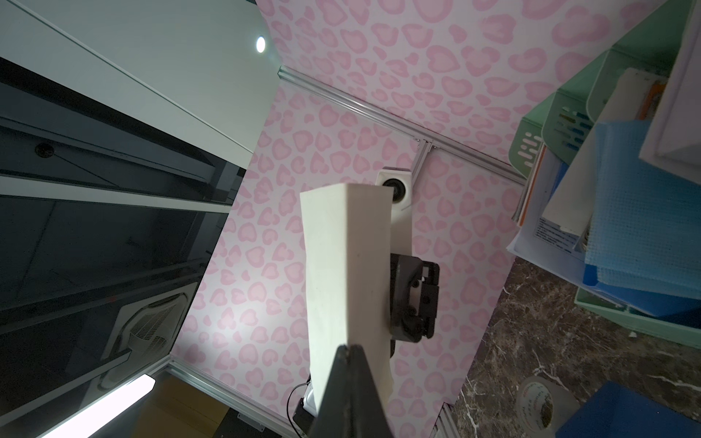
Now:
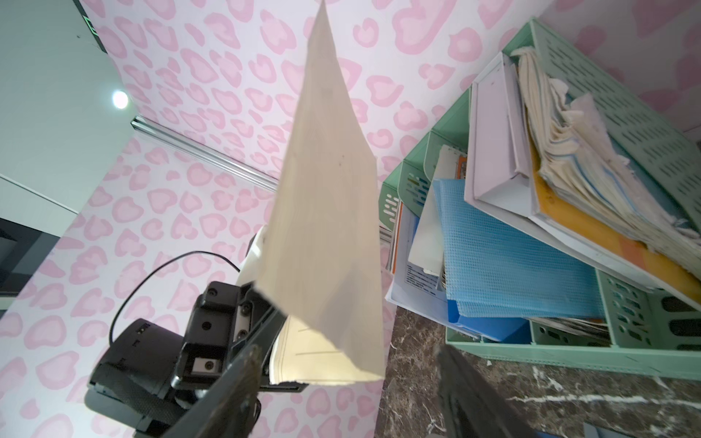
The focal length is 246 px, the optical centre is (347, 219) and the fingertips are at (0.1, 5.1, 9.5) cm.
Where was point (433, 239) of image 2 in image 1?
[582, 196]
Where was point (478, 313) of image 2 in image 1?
[626, 284]
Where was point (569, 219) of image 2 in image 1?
out of view
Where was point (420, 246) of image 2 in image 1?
[562, 201]
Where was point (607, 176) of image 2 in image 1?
out of view
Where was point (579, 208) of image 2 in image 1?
out of view
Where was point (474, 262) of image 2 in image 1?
[637, 228]
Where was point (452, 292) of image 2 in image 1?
[593, 257]
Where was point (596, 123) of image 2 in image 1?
out of view
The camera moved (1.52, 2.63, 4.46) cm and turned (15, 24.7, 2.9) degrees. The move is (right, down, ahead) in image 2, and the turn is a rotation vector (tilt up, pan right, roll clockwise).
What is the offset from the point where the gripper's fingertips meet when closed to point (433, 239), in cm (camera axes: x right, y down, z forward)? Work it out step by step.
In image 1: (582, 196)
Lens distortion: small, but non-square pixels can throw off triangulation
Estimated depth ≈ 32.2 cm
Right of the camera = (x - centre x) · depth / focal length = (433 - 347) · 32.2 / 246 = 11.3 cm
Down from the camera = (y - centre y) · depth / focal length = (239 - 219) · 32.2 / 246 = 2.6 cm
From the fingertips = (right, down, depth) - fingertips = (11.3, 2.6, 32.2) - (0.1, 5.1, 9.5) = (11.2, -2.5, 22.7) cm
Would closing now pinch that exact spot? no
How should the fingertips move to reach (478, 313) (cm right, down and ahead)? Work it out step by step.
In image 1: (626, 284)
Lens distortion: small
Corrected for the turn = (626, 284) rotated by (-15, -24.7, -2.9) degrees = (471, 319)
Parallax in x = 471 - 478 = -7 px, too small to triangulate
Estimated depth ≈ 25.8 cm
Right of the camera ≈ 13.8 cm
Down from the camera ≈ 9.2 cm
From the fingertips = (right, down, depth) - fingertips = (13.8, 9.2, 25.8) - (0.1, 5.1, 9.5) = (13.7, 4.1, 16.3) cm
Would closing now pinch that exact spot? no
